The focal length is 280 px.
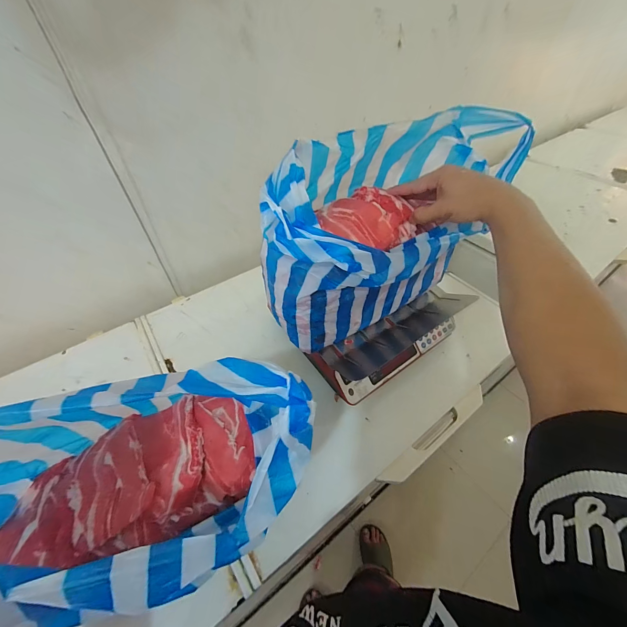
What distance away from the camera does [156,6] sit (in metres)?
0.508

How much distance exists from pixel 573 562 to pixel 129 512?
0.445m

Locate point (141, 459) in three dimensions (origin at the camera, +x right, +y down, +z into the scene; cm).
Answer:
(-24.1, 20.5, 39.4)

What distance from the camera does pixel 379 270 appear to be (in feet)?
1.287

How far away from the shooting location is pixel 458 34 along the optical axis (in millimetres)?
894

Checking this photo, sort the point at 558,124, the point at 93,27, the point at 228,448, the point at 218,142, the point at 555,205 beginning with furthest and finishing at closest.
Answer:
1. the point at 558,124
2. the point at 555,205
3. the point at 218,142
4. the point at 93,27
5. the point at 228,448

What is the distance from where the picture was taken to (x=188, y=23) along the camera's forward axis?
547 mm

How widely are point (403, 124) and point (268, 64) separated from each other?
0.431 meters

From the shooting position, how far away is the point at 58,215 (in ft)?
2.245

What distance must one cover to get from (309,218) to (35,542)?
521mm

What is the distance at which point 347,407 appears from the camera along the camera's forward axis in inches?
23.12

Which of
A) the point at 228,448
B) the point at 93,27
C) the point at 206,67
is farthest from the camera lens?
the point at 206,67

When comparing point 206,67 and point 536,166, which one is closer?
point 206,67

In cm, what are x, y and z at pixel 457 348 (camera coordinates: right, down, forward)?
(34.9, 8.5, 67.9)

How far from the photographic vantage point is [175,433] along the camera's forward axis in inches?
17.24

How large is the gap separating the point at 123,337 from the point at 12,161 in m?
0.412

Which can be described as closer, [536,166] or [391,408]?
[391,408]

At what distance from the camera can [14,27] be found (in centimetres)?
42.5

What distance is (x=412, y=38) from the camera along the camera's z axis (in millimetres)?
803

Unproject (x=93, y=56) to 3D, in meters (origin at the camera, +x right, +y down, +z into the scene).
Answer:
(-0.377, -0.441, 0.483)

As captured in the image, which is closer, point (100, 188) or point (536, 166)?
point (100, 188)

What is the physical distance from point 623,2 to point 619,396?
213.3 cm

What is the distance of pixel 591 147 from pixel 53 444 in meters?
2.303
